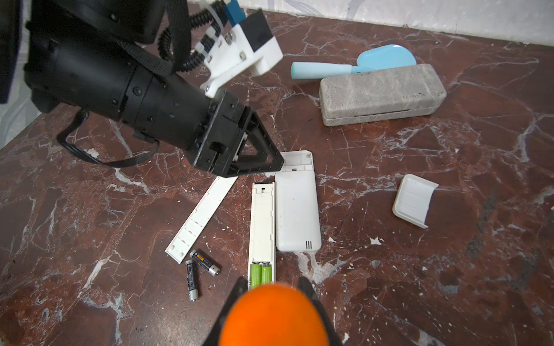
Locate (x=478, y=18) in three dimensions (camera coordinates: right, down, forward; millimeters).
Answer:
(380, -266, 355)

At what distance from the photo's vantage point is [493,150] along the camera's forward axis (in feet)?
0.834

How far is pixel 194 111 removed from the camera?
16.7 centimetres

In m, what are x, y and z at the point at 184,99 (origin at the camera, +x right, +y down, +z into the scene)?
(-0.071, -0.058, 0.162)

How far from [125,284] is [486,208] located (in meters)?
0.452

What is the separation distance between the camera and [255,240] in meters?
0.230

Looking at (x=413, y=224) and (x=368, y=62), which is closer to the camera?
(x=413, y=224)

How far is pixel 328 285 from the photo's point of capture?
218 mm

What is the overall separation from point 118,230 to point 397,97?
1.436 ft

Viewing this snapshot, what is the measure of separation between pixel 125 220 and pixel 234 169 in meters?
0.217

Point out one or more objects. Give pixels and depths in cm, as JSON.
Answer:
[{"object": "slim remote", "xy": [263, 218], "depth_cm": 24.0}, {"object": "orange screwdriver", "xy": [271, 317], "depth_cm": 5.5}]

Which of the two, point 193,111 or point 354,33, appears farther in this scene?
point 354,33

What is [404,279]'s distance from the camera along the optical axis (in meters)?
0.210

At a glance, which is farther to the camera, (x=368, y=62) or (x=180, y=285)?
(x=368, y=62)

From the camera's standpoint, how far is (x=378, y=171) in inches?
10.46

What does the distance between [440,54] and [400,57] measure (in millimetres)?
79

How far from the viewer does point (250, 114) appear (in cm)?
17.6

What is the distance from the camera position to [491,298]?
7.60 inches
